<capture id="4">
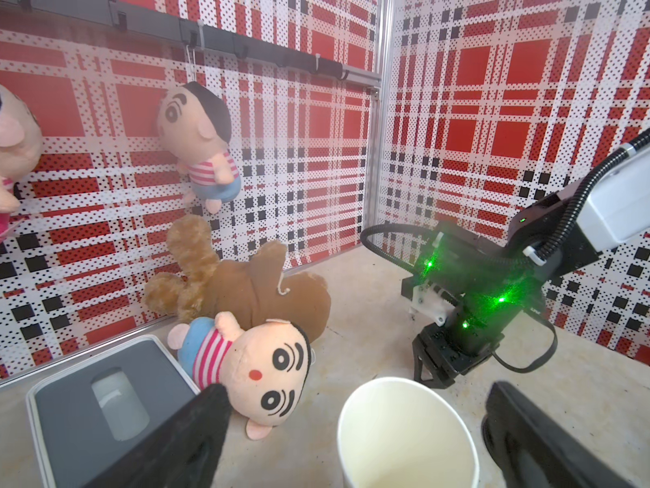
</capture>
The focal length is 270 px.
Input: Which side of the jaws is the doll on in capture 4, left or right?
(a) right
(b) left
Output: (b) left
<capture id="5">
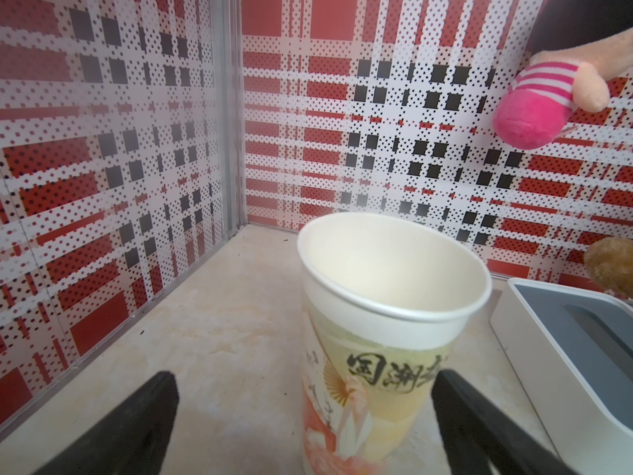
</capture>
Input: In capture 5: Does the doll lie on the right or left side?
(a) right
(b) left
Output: (a) right
